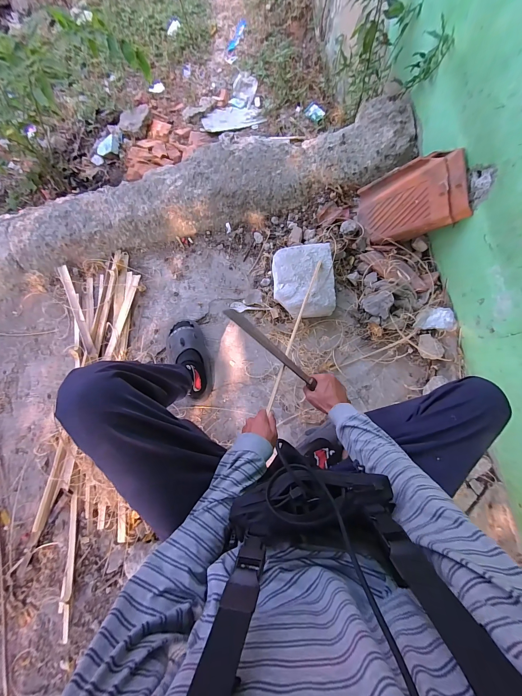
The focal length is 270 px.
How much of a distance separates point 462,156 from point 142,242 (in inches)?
41.00

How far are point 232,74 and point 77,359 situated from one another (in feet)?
6.82

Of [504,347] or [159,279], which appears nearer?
[504,347]

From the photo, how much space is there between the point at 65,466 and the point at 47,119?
6.961 feet

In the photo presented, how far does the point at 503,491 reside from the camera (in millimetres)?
788

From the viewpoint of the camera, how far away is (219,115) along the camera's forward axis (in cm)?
166.4

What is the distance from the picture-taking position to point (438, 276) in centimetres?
90.9

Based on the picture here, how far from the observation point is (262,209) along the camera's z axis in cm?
102.1

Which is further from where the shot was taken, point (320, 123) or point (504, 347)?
point (320, 123)

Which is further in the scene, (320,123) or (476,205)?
(320,123)

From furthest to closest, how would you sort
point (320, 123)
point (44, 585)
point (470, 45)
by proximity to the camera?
point (320, 123) > point (44, 585) > point (470, 45)

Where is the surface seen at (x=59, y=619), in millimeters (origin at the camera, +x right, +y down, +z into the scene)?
(-613, 827, 826)

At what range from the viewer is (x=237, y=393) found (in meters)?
0.93

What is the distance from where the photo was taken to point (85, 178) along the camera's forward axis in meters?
1.60

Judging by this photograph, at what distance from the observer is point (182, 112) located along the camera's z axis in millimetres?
1672

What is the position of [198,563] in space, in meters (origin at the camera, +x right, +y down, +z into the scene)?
(-0.094, 0.322, 0.407)

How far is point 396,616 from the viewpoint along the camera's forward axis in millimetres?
309

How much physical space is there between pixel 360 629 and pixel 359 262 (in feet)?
3.12

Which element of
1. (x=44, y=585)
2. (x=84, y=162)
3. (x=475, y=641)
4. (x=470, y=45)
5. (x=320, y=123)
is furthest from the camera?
(x=84, y=162)

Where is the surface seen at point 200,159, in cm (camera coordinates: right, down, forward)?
(-22.7, -71.1, 102.3)

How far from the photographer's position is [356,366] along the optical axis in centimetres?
92.7

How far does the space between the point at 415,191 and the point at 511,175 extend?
0.777 ft

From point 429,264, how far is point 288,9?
2.20 metres
